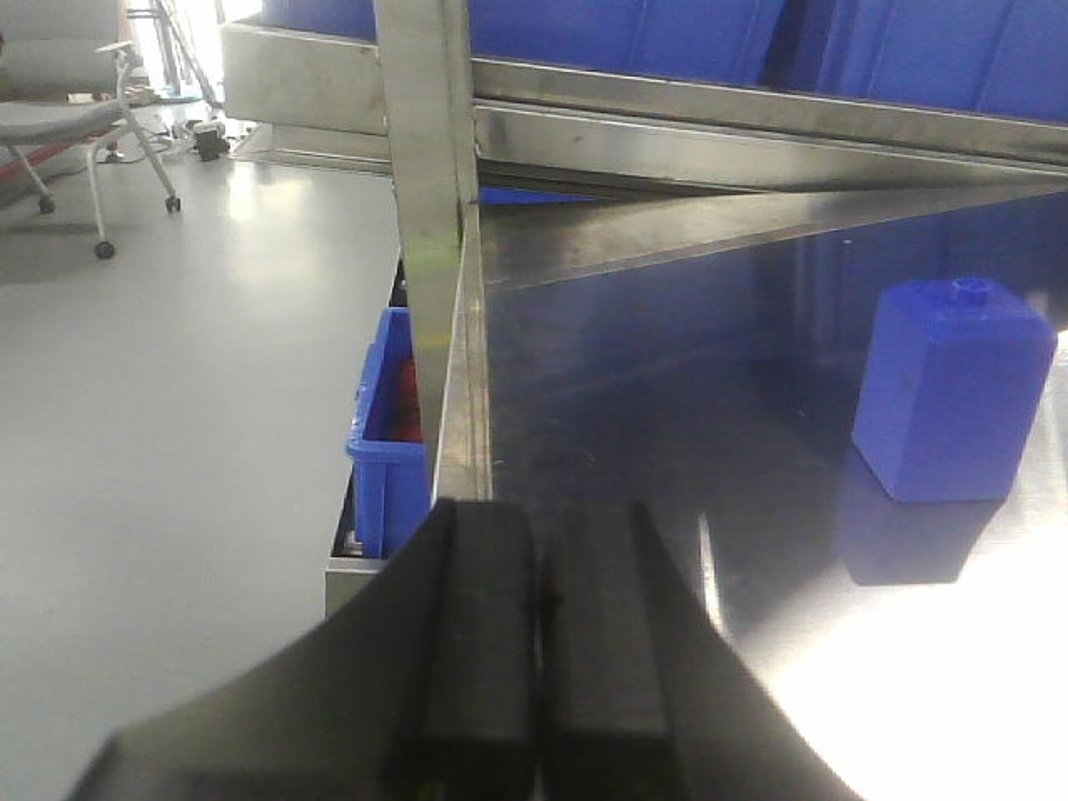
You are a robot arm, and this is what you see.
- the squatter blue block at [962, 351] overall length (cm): 8
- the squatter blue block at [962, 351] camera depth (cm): 27
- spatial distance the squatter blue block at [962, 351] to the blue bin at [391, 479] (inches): 28
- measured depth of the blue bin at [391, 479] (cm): 90
